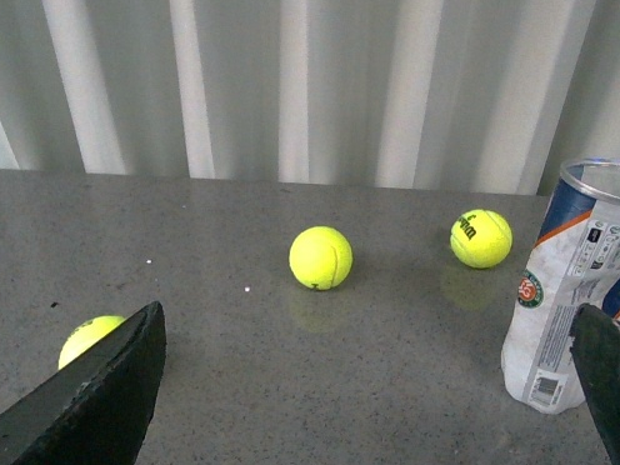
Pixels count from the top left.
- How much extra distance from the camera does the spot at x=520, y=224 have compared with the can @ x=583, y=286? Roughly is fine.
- 34 cm
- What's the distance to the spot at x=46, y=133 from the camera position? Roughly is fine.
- 77 cm
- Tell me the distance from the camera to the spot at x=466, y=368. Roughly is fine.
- 45 cm
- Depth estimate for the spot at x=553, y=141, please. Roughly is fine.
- 71 cm
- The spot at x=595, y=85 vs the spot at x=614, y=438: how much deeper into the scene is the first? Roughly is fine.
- 58 cm
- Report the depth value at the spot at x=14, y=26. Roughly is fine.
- 67 cm
